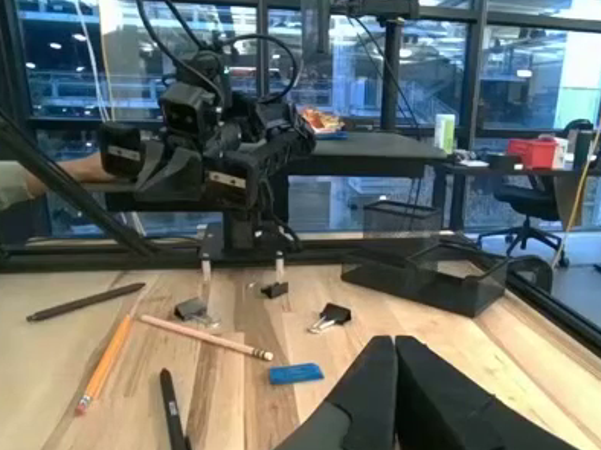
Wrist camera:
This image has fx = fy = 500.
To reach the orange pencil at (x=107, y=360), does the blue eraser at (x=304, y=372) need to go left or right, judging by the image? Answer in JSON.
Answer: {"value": "left"}
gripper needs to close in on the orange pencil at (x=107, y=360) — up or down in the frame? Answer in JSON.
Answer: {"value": "down"}
